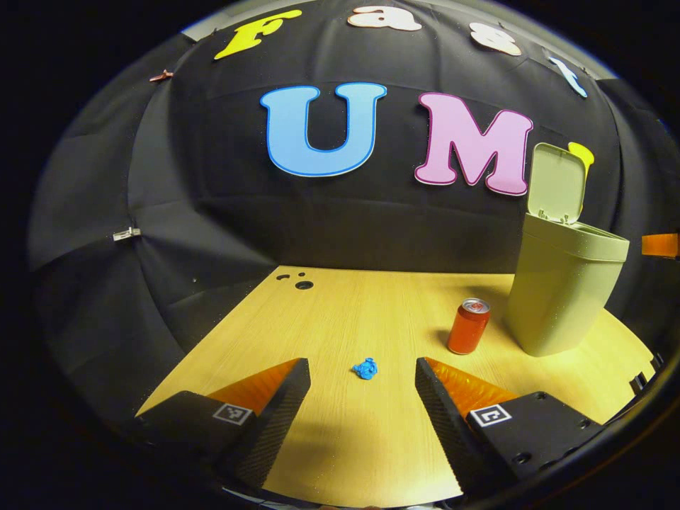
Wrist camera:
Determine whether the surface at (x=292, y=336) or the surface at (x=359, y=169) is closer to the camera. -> The surface at (x=292, y=336)
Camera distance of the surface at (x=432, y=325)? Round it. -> Roughly 0.45m
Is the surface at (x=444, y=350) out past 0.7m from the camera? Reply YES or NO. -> NO
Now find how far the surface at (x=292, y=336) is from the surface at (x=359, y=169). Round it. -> Roughly 0.48m
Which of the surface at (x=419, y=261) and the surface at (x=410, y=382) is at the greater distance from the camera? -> The surface at (x=419, y=261)
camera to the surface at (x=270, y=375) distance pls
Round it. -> Roughly 0.11m
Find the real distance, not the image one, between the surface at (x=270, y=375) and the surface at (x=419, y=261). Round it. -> Roughly 0.63m
